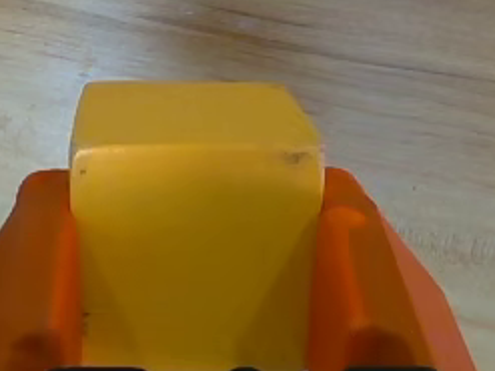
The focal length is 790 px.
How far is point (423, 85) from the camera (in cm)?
23.6
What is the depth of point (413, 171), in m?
0.24
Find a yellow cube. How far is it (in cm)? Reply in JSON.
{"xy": [199, 177], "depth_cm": 12.8}
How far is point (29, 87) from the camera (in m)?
0.25
